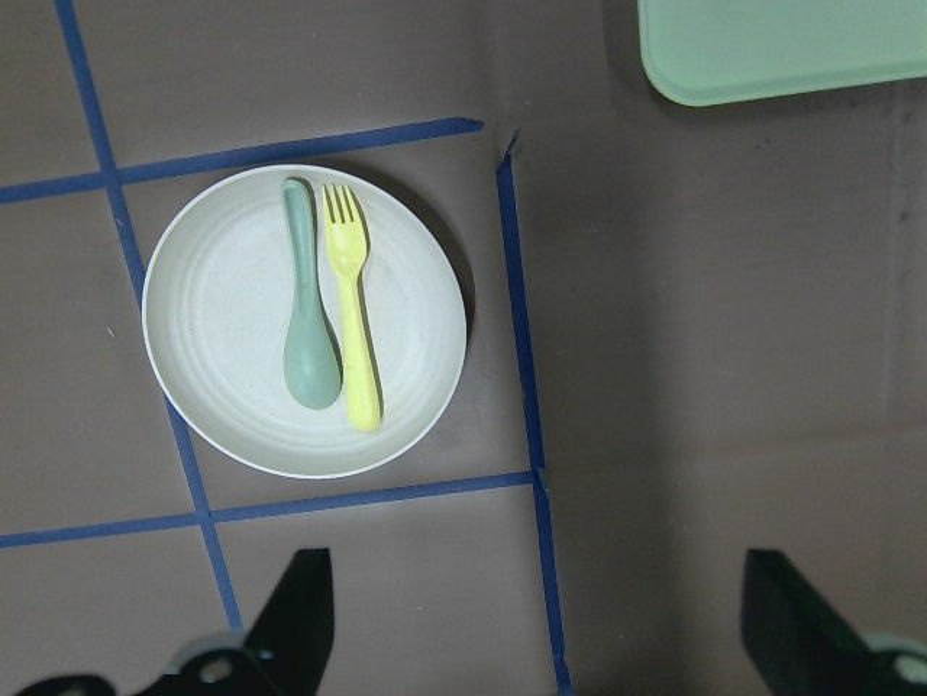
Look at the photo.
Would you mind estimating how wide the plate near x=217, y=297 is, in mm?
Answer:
Looks like 201 millimetres.
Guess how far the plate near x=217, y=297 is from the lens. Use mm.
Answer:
It's 437 millimetres away.
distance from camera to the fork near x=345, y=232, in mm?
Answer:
411 millimetres or so.
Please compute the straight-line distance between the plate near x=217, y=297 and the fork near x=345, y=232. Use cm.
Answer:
Straight line: 9.9 centimetres.
